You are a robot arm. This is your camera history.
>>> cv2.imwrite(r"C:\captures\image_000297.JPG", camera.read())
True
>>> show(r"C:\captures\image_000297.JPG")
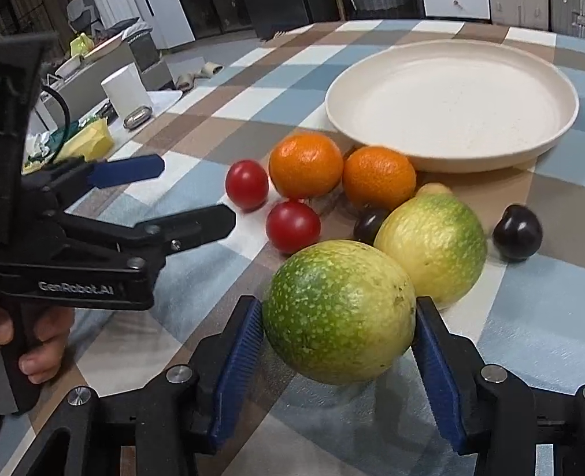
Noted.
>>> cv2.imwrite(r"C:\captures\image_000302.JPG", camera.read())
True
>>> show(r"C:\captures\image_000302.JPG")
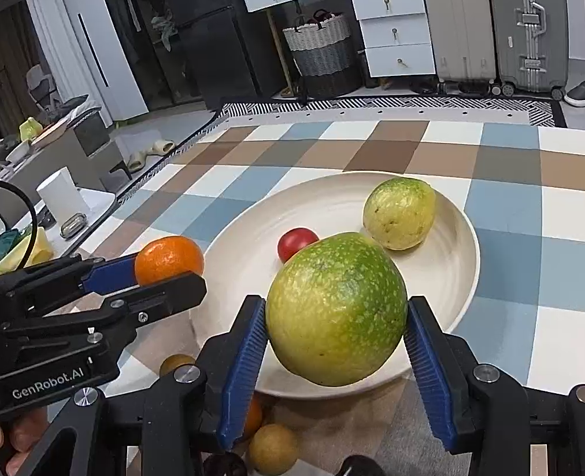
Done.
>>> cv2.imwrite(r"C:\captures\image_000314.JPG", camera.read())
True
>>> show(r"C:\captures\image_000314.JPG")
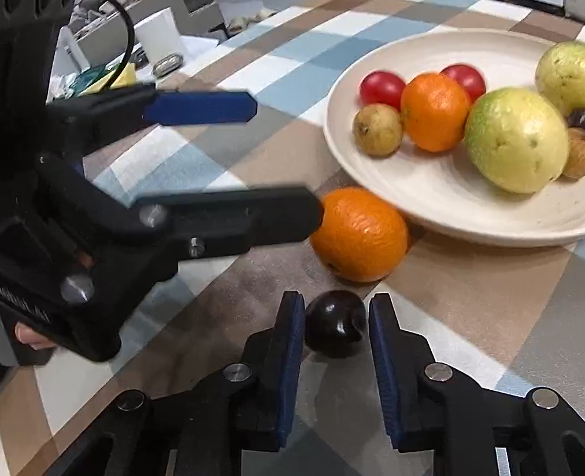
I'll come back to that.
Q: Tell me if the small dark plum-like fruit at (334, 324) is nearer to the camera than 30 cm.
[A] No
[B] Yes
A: [B] Yes
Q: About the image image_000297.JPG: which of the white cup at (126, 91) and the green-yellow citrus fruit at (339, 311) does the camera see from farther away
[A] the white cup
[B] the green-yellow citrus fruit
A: [A] the white cup
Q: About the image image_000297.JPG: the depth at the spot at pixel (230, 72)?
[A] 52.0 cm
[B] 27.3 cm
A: [A] 52.0 cm
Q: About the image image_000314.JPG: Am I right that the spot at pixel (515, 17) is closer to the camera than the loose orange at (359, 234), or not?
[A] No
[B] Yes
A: [A] No
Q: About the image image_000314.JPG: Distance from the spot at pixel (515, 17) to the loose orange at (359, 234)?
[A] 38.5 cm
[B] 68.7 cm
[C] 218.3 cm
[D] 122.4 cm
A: [A] 38.5 cm
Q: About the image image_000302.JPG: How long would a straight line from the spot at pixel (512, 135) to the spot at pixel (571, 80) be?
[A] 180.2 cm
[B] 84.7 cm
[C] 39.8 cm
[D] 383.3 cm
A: [A] 180.2 cm
